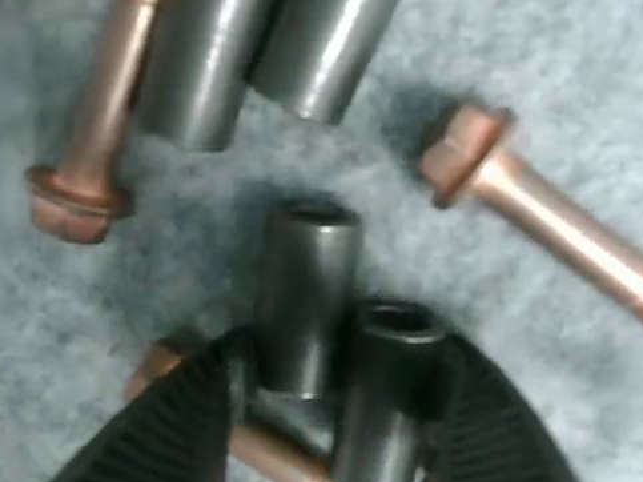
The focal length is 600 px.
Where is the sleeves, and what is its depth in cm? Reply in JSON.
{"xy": [204, 45], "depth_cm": 9.7}
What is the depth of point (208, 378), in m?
0.101
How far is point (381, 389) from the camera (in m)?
0.107
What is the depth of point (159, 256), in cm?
12.1
